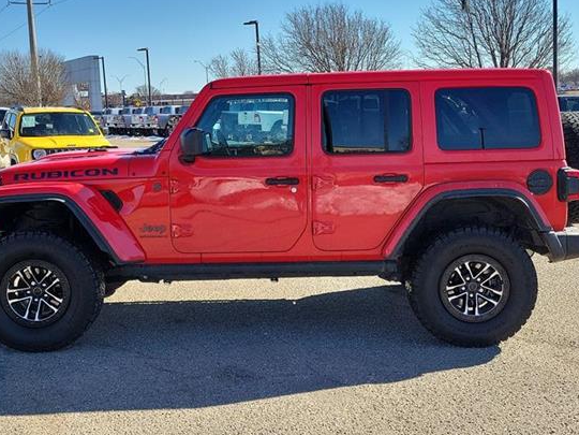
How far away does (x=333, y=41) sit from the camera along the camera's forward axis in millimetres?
30018

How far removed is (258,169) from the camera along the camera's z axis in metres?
4.86

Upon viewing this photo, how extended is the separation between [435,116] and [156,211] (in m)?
2.21

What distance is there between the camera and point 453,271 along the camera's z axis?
4.90 meters

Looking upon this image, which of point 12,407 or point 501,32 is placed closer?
point 12,407

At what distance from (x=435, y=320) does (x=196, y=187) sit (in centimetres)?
203

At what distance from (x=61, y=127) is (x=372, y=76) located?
969 cm

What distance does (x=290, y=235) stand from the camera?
16.2 feet

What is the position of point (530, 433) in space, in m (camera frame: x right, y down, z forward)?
(1.30, 1.17, 3.56)

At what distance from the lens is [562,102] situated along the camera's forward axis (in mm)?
20514

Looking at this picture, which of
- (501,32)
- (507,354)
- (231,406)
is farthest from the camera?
(501,32)

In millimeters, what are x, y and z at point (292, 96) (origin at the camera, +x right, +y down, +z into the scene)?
(20, -910, 4913)

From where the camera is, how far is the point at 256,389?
417 centimetres

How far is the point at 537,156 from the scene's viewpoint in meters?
4.86

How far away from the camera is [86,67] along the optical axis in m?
59.9

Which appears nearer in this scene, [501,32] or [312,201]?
[312,201]

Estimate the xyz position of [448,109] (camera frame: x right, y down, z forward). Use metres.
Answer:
(1.19, -0.81, 4.92)

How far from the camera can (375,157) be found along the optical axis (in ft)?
16.0

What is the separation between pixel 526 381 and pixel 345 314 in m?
1.84

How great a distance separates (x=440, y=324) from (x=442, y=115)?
156 cm

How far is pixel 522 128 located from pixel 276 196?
1.91 metres

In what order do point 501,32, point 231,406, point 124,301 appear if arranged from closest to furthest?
1. point 231,406
2. point 124,301
3. point 501,32

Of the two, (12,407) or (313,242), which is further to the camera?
(313,242)
